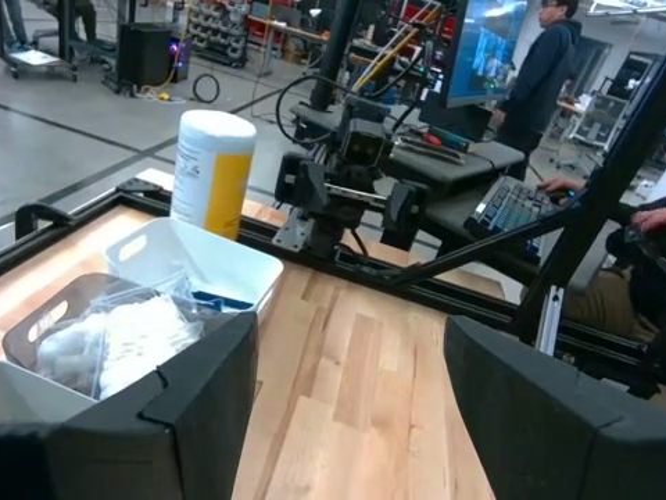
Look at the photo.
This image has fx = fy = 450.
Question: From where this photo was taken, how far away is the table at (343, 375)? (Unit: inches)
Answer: roughly 22.4 inches

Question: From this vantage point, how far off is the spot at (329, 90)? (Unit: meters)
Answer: roughly 1.045 meters

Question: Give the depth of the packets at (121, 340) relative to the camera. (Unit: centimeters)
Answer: roughly 42.0 centimeters

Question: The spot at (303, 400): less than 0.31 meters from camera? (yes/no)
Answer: no

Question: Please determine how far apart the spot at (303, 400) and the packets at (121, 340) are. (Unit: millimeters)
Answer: roughly 210 millimeters

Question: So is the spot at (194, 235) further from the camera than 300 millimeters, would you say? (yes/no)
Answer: yes

